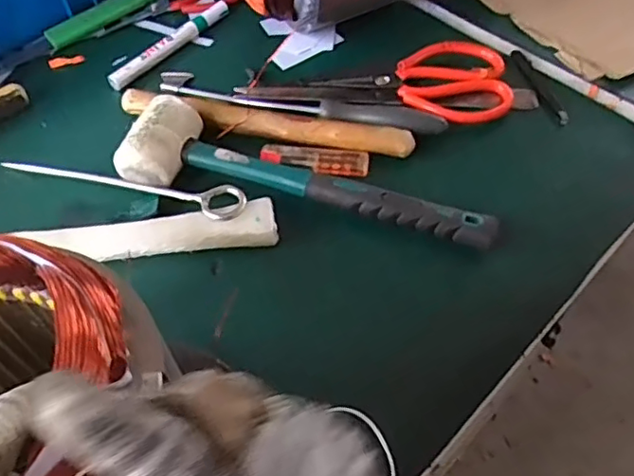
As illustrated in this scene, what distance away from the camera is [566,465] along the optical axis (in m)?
1.07

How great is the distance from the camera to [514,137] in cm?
50.9

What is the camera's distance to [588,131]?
0.50 m

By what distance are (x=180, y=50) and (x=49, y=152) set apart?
15.9 cm

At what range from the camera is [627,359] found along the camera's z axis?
1.12m

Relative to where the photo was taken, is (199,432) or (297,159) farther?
(297,159)

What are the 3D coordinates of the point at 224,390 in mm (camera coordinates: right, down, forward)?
(-30, 49, 199)

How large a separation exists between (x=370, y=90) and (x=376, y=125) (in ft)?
0.14

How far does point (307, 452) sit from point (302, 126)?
327 millimetres

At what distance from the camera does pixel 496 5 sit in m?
0.62

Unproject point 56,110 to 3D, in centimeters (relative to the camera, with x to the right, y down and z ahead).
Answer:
(-23.2, -11.3, 53.6)

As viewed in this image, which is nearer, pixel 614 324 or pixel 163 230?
pixel 163 230

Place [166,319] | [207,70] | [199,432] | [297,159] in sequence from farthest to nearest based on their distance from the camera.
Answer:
1. [207,70]
2. [297,159]
3. [166,319]
4. [199,432]

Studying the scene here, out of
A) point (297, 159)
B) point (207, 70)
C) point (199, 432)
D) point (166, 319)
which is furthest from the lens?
point (207, 70)

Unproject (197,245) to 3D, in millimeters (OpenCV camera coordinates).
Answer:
(-85, 5, 436)

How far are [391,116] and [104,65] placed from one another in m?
0.27

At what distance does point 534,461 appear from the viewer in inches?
41.87

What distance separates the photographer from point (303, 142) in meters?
0.49

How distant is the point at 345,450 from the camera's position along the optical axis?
0.22 metres

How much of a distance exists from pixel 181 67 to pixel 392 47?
0.20 m

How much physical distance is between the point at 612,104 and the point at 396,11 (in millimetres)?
218

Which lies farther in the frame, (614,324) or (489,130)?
(614,324)

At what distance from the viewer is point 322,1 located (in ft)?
1.67
